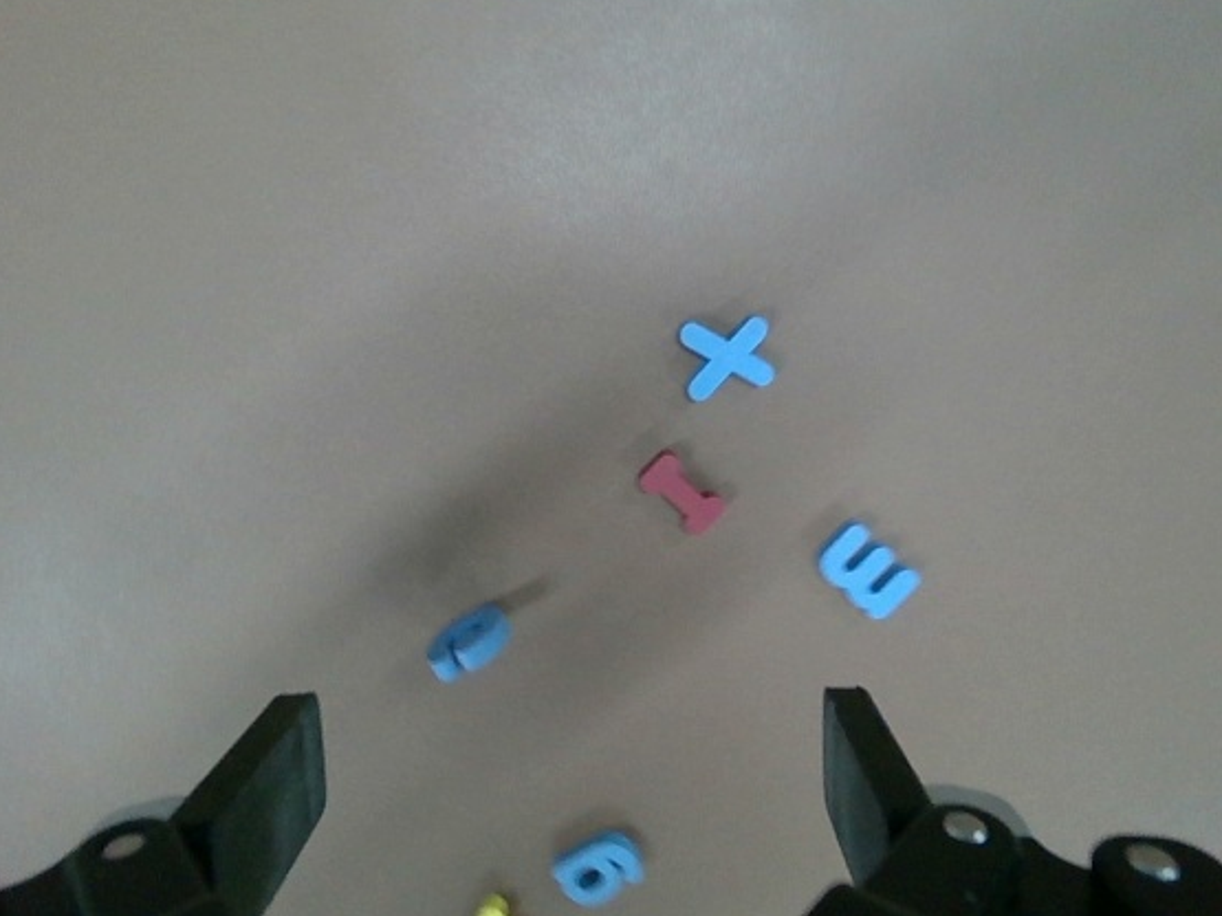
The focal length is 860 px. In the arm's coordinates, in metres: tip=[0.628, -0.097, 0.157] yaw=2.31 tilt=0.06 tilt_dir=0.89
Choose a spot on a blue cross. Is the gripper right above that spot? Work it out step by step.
Blue cross: pixel (729, 355)
Spot straight below the gripper: (593, 479)
Offset right in the image: about 0.050 m
Offset up in the image: about 0.048 m
Image right, in the arm's axes = (cos(yaw), sin(yaw)) = (cos(2.31), sin(2.31)) = (-0.674, 0.739)
Image up, in the arm's axes = (-sin(yaw), cos(yaw)) = (-0.739, -0.674)
Move = offset right * image right + offset up * image up = 0.050 * (-0.674, 0.739) + 0.048 * (-0.739, -0.674) = (-0.069, 0.005) m
Target = tip + move = (0.628, -0.097) + (-0.069, 0.005) = (0.559, -0.092) m
Length of the move = sqrt((-0.069)^2 + 0.005^2) = 0.069 m
Lined up (within 0.02 m)? 0.069 >= 0.02, so no
